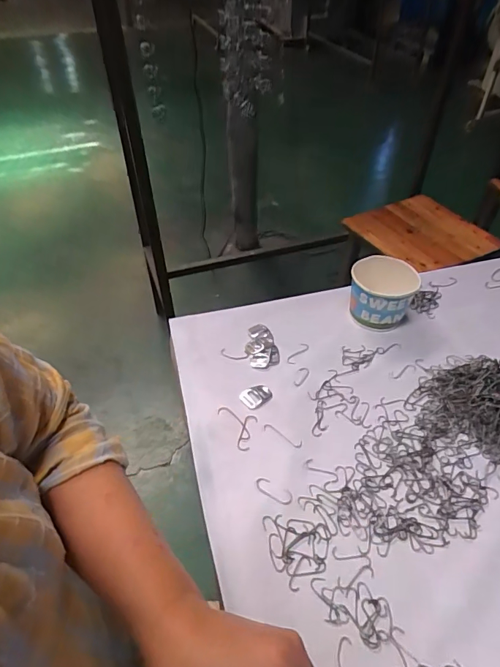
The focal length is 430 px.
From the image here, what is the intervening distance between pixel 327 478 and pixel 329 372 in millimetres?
152

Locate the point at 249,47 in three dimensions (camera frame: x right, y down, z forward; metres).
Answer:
(-0.001, -0.681, 1.029)

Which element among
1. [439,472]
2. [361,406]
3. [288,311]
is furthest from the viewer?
[288,311]

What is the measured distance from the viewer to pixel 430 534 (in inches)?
17.06

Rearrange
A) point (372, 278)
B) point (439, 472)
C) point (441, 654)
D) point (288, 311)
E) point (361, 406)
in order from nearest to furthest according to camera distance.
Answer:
1. point (441, 654)
2. point (439, 472)
3. point (361, 406)
4. point (372, 278)
5. point (288, 311)

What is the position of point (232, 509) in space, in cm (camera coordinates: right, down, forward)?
(-1.8, 18.5, 45.4)

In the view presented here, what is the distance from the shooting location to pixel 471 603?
0.39 metres

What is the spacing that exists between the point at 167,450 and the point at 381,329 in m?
0.99

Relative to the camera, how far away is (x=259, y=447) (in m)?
0.50

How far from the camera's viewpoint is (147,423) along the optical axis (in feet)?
4.86

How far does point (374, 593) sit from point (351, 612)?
2.8 centimetres

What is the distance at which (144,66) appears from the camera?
109.9 centimetres

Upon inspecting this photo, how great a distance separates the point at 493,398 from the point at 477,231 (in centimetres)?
73.7

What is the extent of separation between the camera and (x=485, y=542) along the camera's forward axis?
427mm

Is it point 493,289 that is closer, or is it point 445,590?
point 445,590

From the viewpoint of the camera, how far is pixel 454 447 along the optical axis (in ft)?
1.64

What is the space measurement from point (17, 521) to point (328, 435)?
0.36 metres

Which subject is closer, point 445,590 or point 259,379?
point 445,590

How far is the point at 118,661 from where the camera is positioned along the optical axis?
347 mm

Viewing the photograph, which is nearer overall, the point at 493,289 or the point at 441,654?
the point at 441,654

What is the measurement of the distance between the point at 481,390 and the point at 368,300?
7.05 inches

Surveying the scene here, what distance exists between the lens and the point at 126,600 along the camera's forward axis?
0.874ft

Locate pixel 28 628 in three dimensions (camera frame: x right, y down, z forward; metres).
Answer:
(-0.112, 0.149, 0.219)
